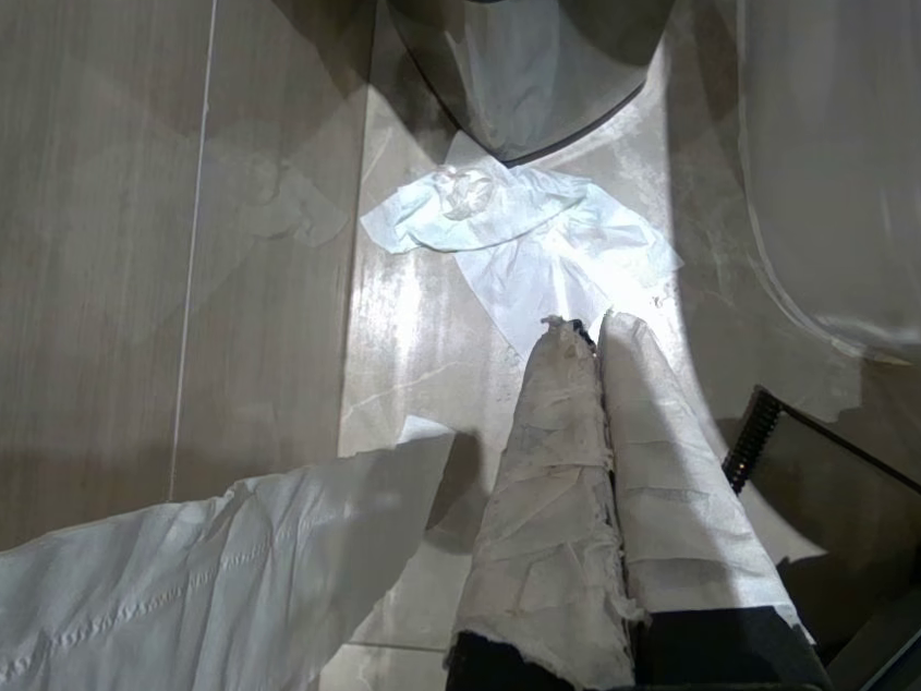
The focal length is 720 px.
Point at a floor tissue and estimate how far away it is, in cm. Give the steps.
Position in the image: (526, 240)
Edge pixels: (480, 303), (577, 178)
Apparent size = √((577 - 480)² + (303 - 178)²) = 158 px
Actual size ≈ 13.7 cm
Distance = focal length × actual size / apparent size = 720 × 13.7 / 158 = 62.4 cm
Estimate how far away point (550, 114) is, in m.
0.545
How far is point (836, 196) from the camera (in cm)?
48.5
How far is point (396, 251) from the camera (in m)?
0.624
